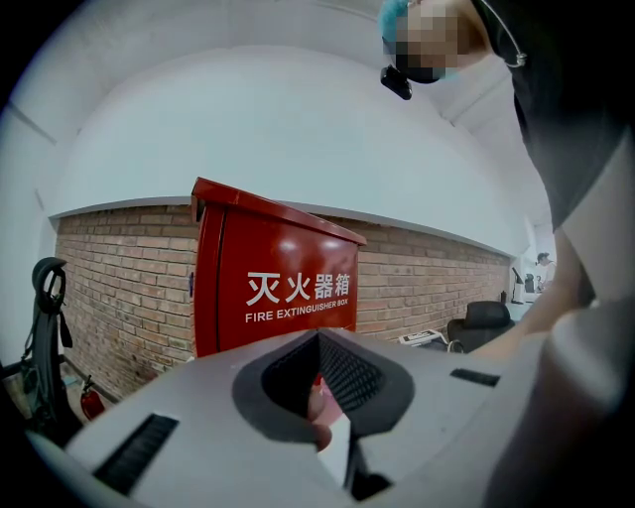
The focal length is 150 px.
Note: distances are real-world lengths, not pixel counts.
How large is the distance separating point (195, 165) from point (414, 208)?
1001 mm

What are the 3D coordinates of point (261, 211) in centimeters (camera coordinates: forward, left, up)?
(18.2, 7.0, 5.5)

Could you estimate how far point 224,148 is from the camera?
1.596 feet

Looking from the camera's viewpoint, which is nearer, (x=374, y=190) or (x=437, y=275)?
(x=374, y=190)

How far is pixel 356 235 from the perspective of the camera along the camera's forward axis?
0.342 metres

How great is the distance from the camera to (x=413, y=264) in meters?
0.790

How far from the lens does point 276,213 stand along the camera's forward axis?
0.198 meters

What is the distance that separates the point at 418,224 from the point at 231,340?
0.828 meters

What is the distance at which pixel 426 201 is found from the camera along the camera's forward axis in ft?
2.212

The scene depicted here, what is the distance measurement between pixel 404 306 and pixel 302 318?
2.502ft

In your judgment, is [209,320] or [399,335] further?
[399,335]

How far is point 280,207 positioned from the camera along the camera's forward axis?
0.202 meters

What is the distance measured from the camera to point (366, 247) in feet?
2.389

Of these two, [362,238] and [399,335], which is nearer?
[362,238]

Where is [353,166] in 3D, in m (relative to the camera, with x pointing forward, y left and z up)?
(0.597, -0.166, 0.393)

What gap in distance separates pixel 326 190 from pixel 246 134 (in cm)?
43.9

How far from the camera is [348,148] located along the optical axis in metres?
0.603
